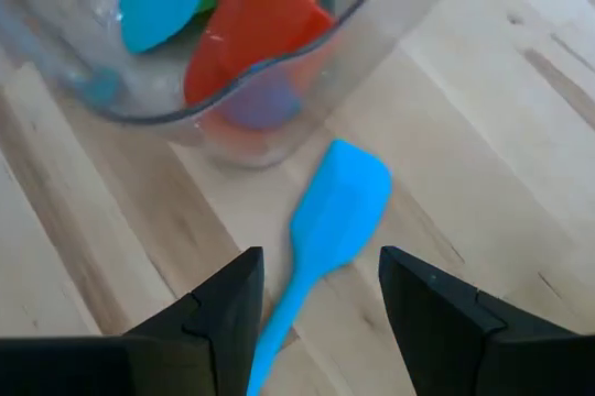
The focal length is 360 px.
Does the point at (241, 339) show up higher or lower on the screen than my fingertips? lower
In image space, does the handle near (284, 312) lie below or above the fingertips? below
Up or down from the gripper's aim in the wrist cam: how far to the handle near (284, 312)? 0.058 m down
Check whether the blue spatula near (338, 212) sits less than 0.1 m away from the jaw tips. yes
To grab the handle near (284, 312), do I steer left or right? left
